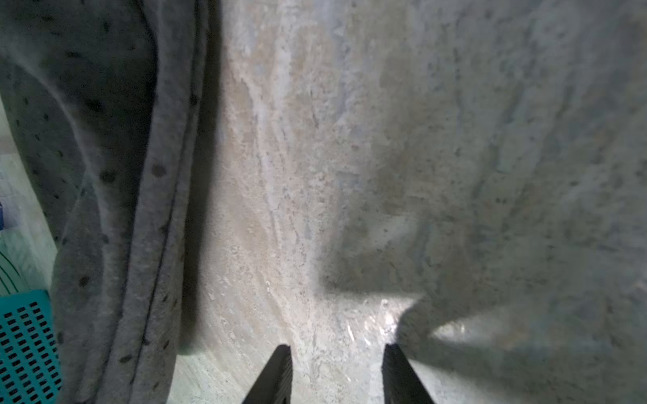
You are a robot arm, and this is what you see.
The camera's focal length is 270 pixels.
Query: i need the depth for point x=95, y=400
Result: 13.8cm.
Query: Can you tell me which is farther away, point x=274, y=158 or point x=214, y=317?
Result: Point x=214, y=317.
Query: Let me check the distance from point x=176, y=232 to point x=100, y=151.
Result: 4.1cm.
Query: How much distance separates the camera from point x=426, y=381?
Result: 9.1cm.
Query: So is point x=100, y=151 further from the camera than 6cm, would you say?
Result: Yes.
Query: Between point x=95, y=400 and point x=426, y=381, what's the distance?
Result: 16.4cm.
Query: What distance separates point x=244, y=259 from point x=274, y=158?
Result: 5.1cm.
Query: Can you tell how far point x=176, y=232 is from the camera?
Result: 12.3cm.
